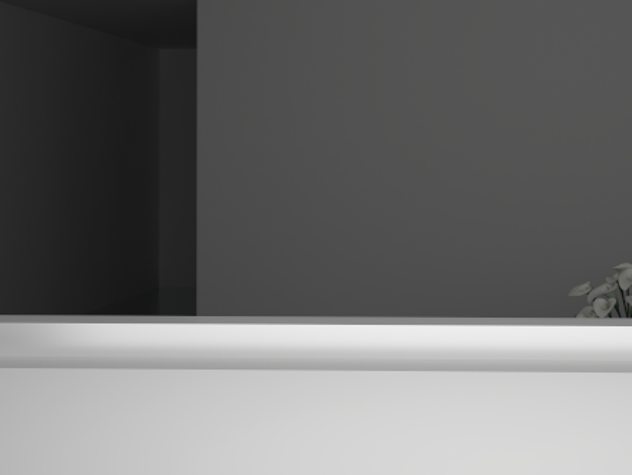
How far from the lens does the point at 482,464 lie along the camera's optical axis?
2.56 metres

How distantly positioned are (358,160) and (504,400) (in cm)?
548

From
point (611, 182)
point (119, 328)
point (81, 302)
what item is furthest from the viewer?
point (81, 302)

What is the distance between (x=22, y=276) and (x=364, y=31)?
3.02 meters

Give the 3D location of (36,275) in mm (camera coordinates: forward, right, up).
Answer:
(9346, -1969, -255)

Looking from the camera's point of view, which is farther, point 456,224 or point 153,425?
point 456,224

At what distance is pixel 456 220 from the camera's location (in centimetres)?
789

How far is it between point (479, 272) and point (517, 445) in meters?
5.38

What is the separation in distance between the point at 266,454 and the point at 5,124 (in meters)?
6.52

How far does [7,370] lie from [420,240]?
5.38 metres

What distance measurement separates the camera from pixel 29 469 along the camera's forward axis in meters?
2.71

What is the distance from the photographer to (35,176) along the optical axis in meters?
9.27

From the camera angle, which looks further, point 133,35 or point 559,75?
point 133,35

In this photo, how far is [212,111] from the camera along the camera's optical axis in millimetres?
8091

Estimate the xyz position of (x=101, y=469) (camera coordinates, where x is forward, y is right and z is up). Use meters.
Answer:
(2.69, -0.43, -0.47)

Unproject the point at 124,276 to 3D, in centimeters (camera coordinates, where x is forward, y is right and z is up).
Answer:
(1133, -164, -33)

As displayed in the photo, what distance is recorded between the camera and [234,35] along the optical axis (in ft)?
26.4

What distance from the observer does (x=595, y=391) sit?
2515mm

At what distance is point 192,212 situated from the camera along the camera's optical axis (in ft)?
40.3

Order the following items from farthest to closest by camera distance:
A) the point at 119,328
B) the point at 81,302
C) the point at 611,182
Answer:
the point at 81,302 > the point at 611,182 > the point at 119,328

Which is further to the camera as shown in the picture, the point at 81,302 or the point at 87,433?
the point at 81,302

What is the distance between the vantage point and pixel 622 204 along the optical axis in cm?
771

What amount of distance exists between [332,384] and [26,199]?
6.87 metres
